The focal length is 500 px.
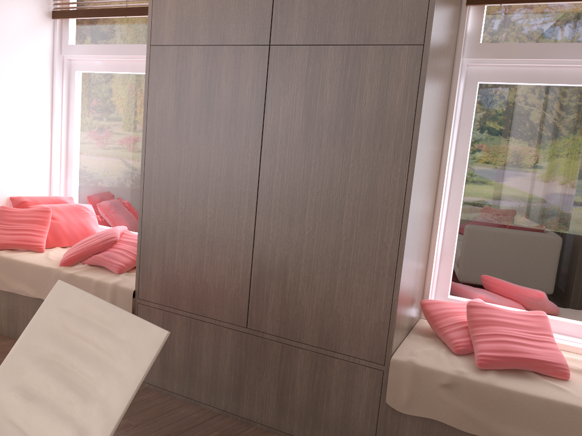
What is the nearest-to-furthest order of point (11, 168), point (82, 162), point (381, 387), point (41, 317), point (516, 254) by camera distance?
point (41, 317) < point (381, 387) < point (516, 254) < point (11, 168) < point (82, 162)

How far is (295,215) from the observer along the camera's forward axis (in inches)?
88.8

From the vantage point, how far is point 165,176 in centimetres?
256

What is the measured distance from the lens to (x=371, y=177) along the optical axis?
6.86 ft

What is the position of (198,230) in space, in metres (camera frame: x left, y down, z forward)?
(0.46, 0.06, 2.50)

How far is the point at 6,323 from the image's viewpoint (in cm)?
321

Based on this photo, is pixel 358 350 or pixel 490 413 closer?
pixel 490 413

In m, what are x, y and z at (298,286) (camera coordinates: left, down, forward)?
(-0.03, 0.31, 2.28)

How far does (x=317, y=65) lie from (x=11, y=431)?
1788 millimetres

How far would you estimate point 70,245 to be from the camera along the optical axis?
137 inches

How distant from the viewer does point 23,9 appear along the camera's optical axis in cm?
339

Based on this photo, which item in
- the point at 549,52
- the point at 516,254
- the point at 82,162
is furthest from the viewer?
the point at 82,162

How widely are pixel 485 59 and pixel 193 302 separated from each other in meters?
1.88

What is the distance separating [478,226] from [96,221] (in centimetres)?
261

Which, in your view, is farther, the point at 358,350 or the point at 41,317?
the point at 358,350

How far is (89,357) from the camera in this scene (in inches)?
68.6

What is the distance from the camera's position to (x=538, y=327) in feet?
7.27

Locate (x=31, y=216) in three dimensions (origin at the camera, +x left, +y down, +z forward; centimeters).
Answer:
(174, -1, 338)

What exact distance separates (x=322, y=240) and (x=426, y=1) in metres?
1.04

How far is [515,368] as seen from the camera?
6.70 ft

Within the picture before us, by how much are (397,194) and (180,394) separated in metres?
1.55

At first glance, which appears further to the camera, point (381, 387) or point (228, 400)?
point (228, 400)

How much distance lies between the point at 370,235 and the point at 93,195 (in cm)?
246
